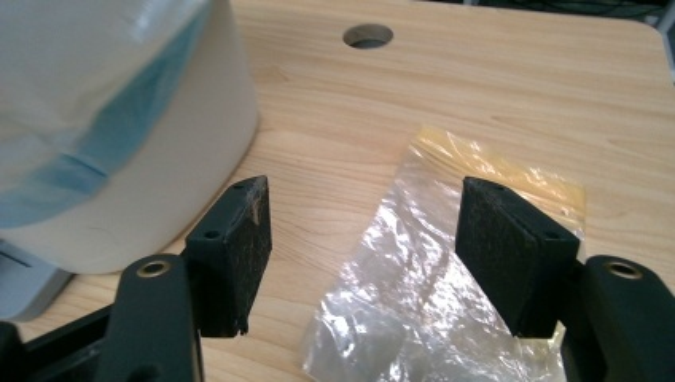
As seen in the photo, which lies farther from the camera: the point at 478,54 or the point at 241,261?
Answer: The point at 478,54
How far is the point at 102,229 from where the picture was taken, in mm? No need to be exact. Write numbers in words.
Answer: One hundred sixty-seven millimetres
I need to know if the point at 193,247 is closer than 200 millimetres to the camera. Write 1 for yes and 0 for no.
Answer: 1
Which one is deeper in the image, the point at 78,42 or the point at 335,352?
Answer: The point at 335,352
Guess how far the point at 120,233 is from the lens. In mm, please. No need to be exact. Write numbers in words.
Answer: One hundred seventy-five millimetres
